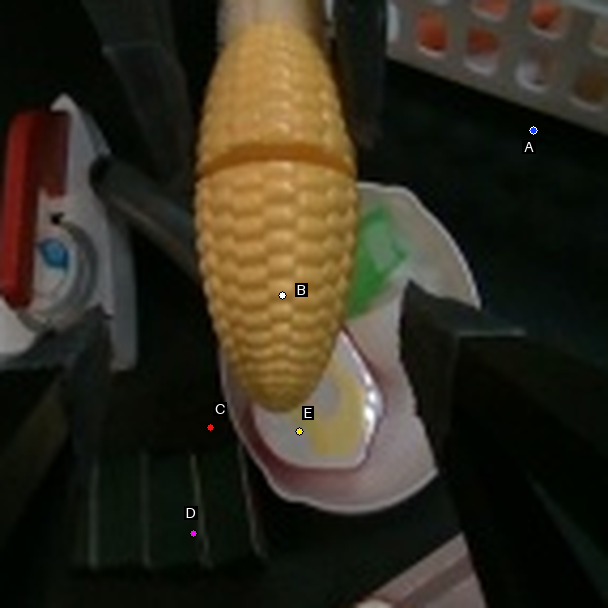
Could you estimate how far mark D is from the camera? 28.7cm
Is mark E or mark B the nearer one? mark B
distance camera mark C 32.4cm
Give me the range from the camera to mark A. 36.2cm
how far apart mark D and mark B 17.6cm
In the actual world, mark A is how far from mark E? 17.4cm
